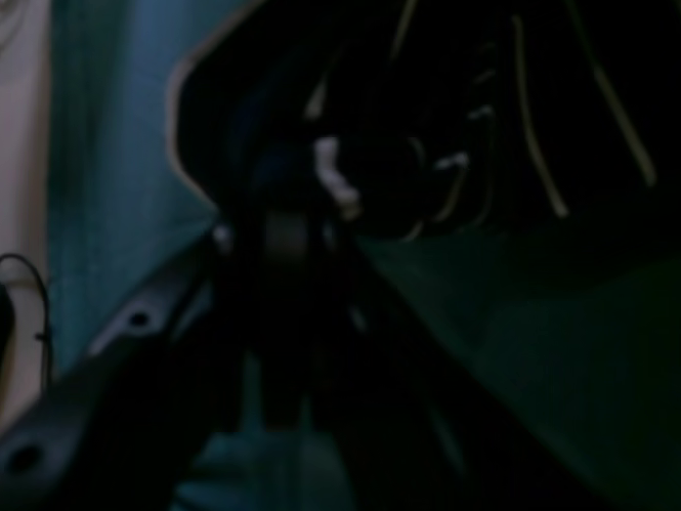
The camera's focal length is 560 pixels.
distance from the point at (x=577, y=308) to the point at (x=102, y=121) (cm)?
The point at (x=577, y=308) and the point at (x=102, y=121) are 26.7 centimetres apart.

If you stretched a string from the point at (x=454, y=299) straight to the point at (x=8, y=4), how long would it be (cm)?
The 3D distance between the point at (x=454, y=299) and the point at (x=8, y=4) comes to 37.7 centimetres.

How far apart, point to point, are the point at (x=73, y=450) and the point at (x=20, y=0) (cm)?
As the crow flies, the point at (x=73, y=450) to the point at (x=20, y=0) is 42.5 centimetres.

